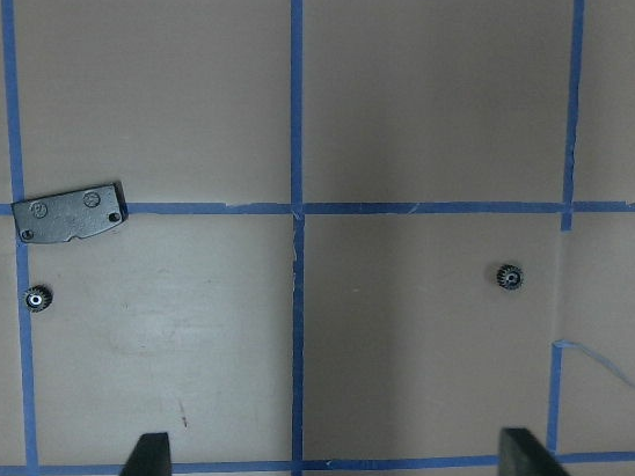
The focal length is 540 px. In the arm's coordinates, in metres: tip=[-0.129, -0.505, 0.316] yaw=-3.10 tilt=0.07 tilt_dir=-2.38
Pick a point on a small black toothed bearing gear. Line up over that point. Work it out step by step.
Small black toothed bearing gear: pixel (509, 275)
Spot straight below the gripper: (288, 288)
Gap right in the image: about 0.197 m
Gap up in the image: about 0.008 m
Image right, in the arm's axes = (cos(yaw), sin(yaw)) = (cos(-3.10), sin(-3.10)) = (-0.999, -0.042)
Image up, in the arm's axes = (-sin(yaw), cos(yaw)) = (0.042, -0.999)
Move = gap right * image right + gap up * image up = 0.197 * (-0.999, -0.042) + 0.008 * (0.042, -0.999) = (-0.196, -0.016) m
Goal = tip + move = (-0.129, -0.505) + (-0.196, -0.016) = (-0.325, -0.521) m
Length of the move = sqrt((-0.196)^2 + (-0.016)^2) = 0.197 m
Lined up before the move (within 0.02 m)? 0.197 >= 0.02, so no
